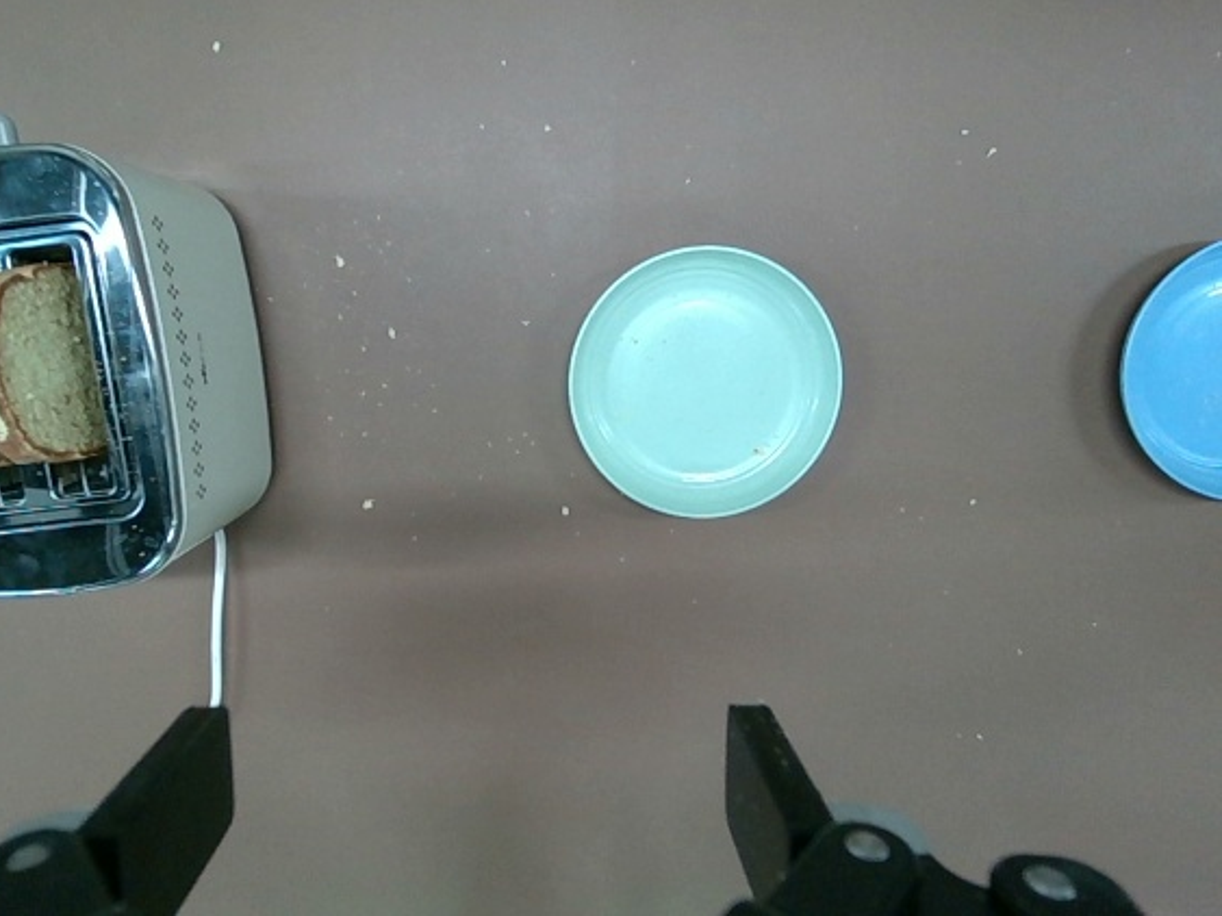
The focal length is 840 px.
Question: Turning the image 90 degrees clockwise, in which half would the toaster land, bottom or top?
Answer: top

Question: Is there more horizontal room between the toaster and the left edge of the photo than between it and the right edge?
Answer: no

